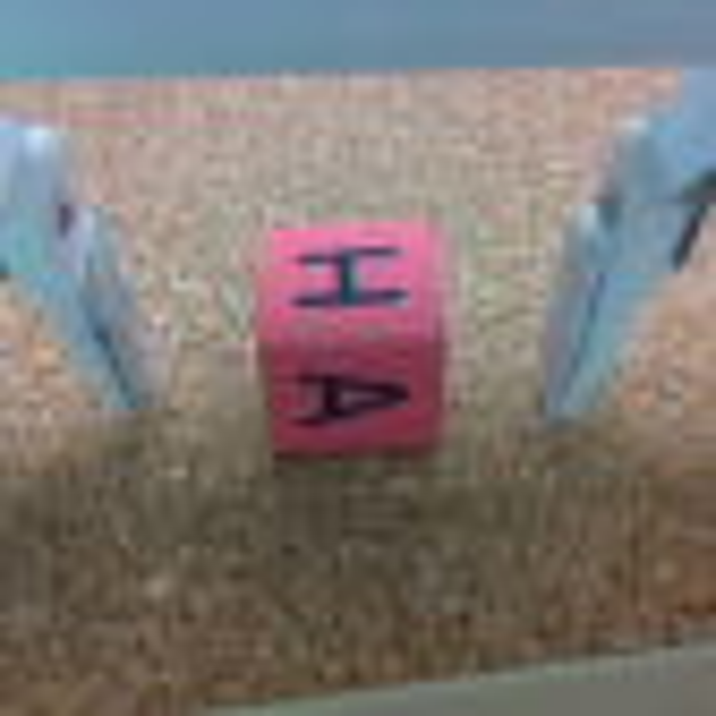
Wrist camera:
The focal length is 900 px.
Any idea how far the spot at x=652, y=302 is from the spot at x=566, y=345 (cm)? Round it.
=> about 5 centimetres
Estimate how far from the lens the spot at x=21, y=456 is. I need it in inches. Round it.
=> about 8 inches
